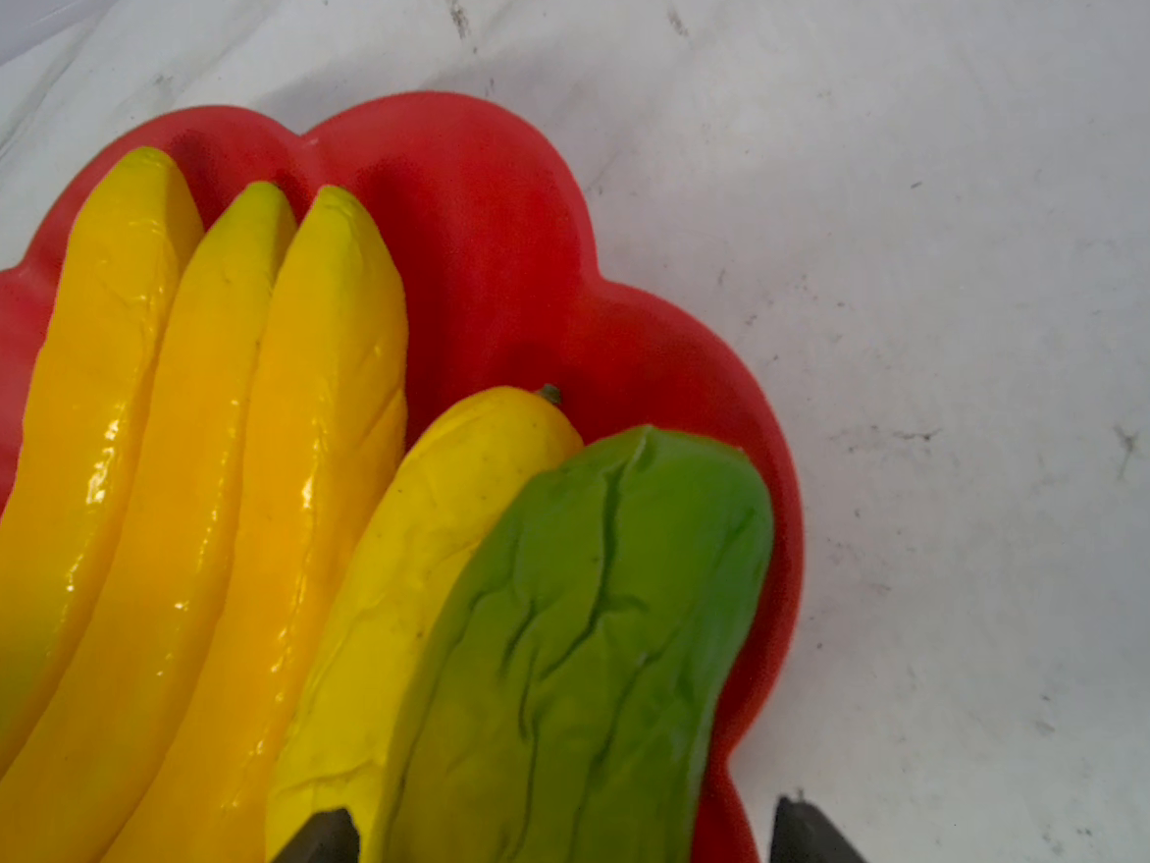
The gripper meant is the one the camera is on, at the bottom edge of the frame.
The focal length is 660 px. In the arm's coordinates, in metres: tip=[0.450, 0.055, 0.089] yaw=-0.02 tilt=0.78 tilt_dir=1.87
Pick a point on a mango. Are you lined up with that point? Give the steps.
Mango: pixel (563, 608)
Spot straight below the gripper: (547, 838)
Gap right in the image ≈ 0.005 m
Gap up in the image ≈ 0.029 m
Image right, in the arm's axes = (cos(yaw), sin(yaw)) = (cos(-0.02), sin(-0.02)) = (1.000, -0.020)
Image up, in the arm's axes = (-sin(yaw), cos(yaw)) = (0.020, 1.000)
Move = gap right × image right + gap up × image up = 0.005 × (1.000, -0.020) + 0.029 × (0.020, 1.000) = (0.006, 0.029) m
Target = tip + move = (0.450, 0.055) + (0.006, 0.029) = (0.456, 0.084) m
Length of the move = √(0.006² + 0.029²) = 0.030 m
Lined up (within 0.02 m)? 0.030 ≥ 0.02, so no
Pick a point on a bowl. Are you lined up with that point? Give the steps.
Bowl: pixel (492, 230)
Spot straight below the gripper: (547, 838)
Gap right in the image ≈ -0.022 m
Gap up in the image ≈ 0.114 m
Image right, in the arm's axes = (cos(yaw), sin(yaw)) = (cos(-0.02), sin(-0.02)) = (1.000, -0.020)
Image up, in the arm's axes = (-sin(yaw), cos(yaw)) = (0.020, 1.000)
Move = gap right × image right + gap up × image up = -0.022 × (1.000, -0.020) + 0.114 × (0.020, 1.000) = (-0.020, 0.114) m
Target = tip + move = (0.450, 0.055) + (-0.020, 0.114) = (0.430, 0.169) m
Length of the move = √((-0.020)² + 0.114²) = 0.116 m
Lined up (within 0.02 m)? 0.116 ≥ 0.02, so no
